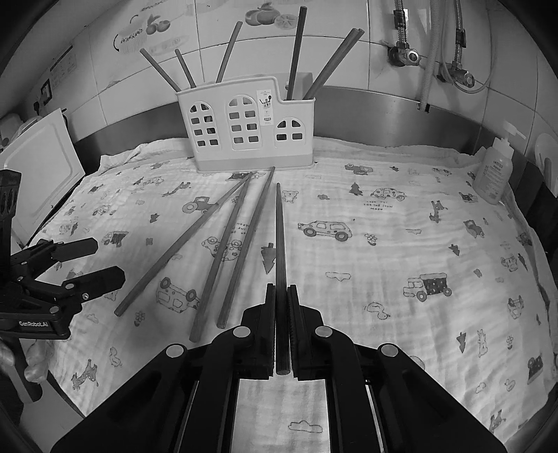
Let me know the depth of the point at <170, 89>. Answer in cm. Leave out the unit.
34.6
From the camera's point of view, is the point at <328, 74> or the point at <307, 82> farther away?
point at <307, 82>
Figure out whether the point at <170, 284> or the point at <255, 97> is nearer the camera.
point at <170, 284>
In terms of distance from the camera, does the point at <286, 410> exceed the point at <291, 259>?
no
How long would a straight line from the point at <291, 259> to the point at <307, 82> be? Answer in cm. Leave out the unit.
25.2
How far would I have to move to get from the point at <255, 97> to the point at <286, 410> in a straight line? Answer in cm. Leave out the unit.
31.9
